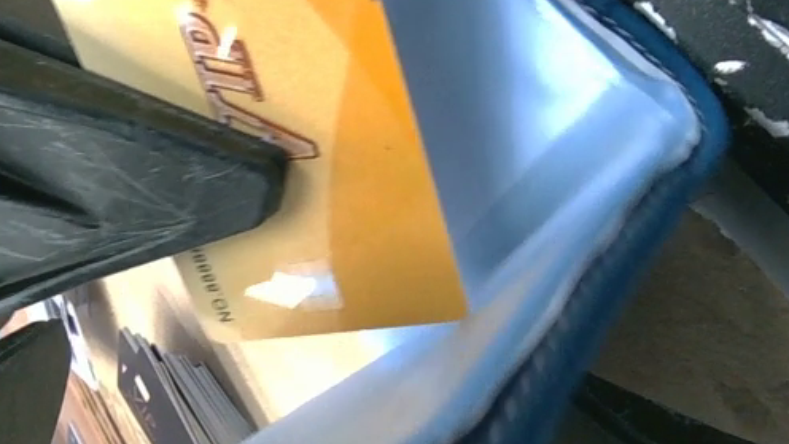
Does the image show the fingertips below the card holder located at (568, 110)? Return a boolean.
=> true
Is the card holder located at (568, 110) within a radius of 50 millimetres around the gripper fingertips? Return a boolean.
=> false
